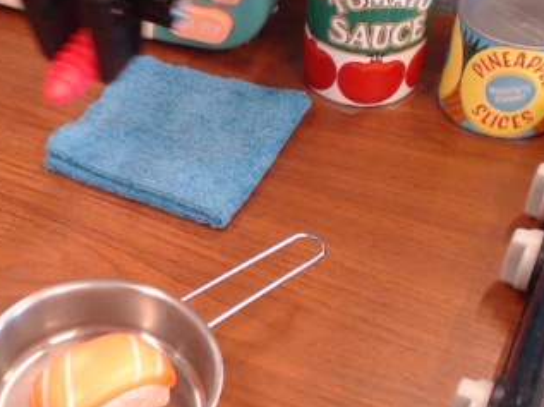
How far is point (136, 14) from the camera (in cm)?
43.7
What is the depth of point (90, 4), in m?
0.434
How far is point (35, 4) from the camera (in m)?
0.456
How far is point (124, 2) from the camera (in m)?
0.432
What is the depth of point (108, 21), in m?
0.435
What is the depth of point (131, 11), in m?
0.437
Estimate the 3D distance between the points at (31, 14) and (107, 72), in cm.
4.2
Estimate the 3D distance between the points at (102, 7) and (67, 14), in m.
0.051
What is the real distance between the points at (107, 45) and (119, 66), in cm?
1.3
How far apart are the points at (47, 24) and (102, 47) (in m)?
0.033
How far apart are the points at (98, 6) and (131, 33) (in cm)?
3.7
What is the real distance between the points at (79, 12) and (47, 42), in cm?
2.5
